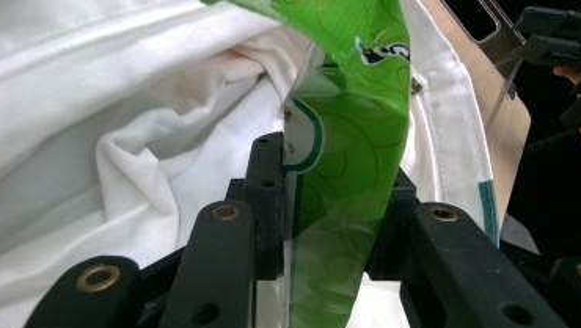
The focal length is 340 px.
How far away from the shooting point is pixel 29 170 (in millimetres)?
144

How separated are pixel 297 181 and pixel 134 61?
10.7cm

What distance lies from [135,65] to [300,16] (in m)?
0.107

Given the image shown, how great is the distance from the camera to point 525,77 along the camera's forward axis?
90.3cm

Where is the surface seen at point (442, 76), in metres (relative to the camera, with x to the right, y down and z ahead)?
(0.090, -0.052, 0.201)

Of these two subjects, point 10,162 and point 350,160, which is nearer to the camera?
point 350,160

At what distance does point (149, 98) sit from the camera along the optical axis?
0.168 metres

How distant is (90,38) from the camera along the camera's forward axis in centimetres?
12.6

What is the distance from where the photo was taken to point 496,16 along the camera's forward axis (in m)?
0.386

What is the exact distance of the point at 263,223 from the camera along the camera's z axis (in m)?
0.083

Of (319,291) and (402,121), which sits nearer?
(402,121)

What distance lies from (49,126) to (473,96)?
0.205 m

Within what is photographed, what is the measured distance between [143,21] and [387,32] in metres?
0.111

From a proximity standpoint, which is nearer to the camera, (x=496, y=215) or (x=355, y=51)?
(x=355, y=51)

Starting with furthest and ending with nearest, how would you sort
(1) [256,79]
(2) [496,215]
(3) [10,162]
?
(1) [256,79]
(2) [496,215]
(3) [10,162]

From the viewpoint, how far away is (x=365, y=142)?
0.217ft

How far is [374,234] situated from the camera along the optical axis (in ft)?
0.265

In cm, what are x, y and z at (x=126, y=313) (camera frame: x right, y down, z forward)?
(-2.7, 2.5, 5.6)

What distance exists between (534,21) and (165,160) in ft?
1.240

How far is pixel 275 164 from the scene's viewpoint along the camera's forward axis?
0.094 metres

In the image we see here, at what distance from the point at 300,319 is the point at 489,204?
4.82 inches

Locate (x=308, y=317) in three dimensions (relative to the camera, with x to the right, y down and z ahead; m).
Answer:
(0.005, 0.046, 0.102)

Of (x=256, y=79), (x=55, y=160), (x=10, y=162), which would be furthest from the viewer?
(x=256, y=79)
